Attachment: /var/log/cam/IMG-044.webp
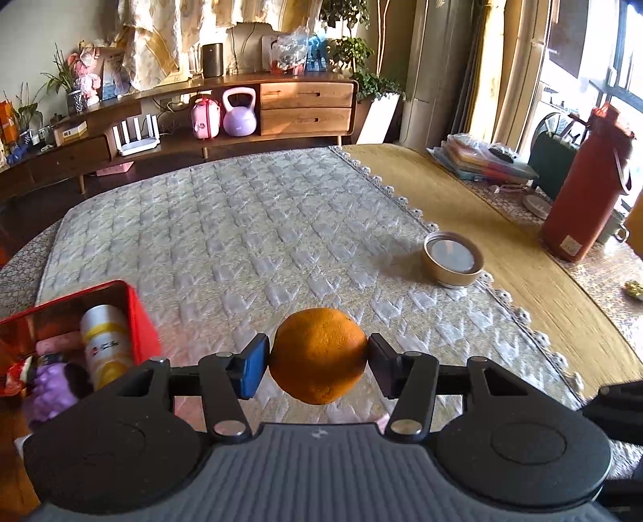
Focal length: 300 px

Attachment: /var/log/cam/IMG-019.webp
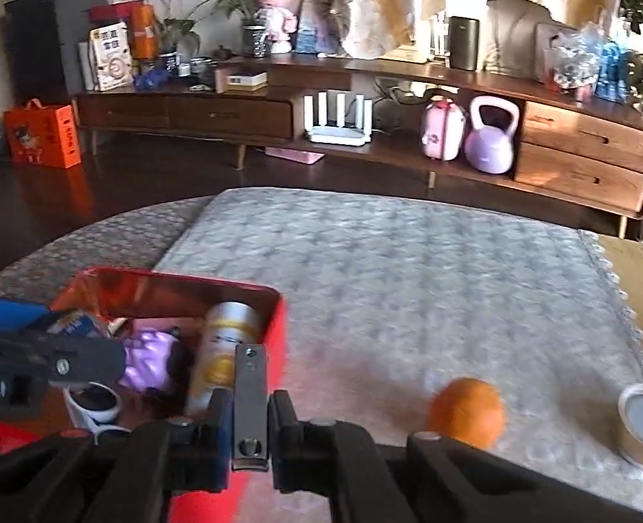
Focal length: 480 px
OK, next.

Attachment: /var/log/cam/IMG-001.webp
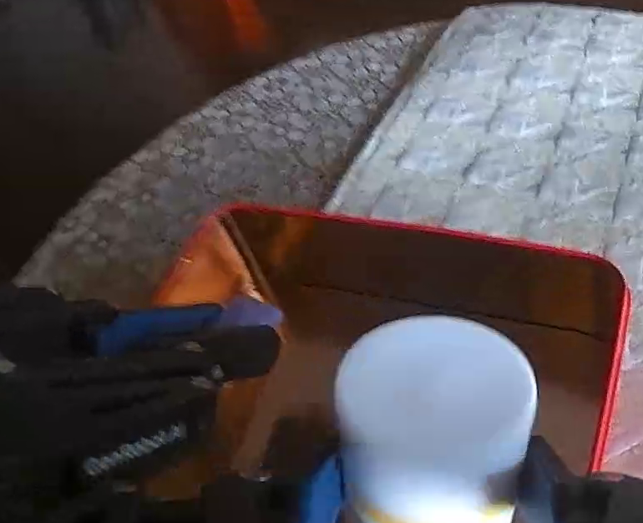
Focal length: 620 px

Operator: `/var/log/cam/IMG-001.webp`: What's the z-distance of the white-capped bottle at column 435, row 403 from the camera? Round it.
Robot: 11 centimeters.
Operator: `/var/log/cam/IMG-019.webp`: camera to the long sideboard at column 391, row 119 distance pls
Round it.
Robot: 191 centimeters.
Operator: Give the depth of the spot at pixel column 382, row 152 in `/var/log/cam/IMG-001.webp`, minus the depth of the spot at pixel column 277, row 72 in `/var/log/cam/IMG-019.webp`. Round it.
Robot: -142 centimeters.
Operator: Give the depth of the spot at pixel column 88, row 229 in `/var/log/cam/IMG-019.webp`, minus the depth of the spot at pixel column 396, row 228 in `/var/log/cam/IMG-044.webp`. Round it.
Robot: 20 centimeters.
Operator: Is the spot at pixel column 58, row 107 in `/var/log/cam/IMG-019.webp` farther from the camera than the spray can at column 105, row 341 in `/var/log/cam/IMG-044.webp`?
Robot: Yes.
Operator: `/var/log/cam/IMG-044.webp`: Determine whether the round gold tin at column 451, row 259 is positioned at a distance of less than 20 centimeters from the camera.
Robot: No.
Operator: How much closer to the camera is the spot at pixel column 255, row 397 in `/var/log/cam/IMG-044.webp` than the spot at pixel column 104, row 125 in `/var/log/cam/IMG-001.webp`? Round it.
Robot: 138 centimeters.
